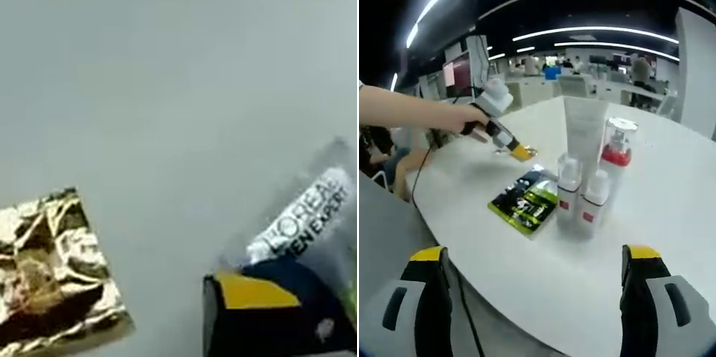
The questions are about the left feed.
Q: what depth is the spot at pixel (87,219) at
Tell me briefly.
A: Roughly 0.152 m from the viewpoint.
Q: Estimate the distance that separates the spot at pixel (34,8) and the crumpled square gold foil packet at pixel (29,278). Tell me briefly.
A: Roughly 0.157 m.
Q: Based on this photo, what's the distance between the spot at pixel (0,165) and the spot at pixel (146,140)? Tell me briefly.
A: Roughly 0.069 m in a straight line.
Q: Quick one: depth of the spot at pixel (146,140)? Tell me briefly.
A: I'd estimate 0.179 m.
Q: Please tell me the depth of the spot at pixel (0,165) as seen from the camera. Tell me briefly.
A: Maybe 0.148 m.
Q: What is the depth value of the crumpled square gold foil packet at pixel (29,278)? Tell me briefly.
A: 0.133 m.
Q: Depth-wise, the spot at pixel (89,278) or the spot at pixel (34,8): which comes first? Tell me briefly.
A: Pretty sure it's the spot at pixel (89,278).
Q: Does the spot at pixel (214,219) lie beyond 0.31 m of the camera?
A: No.
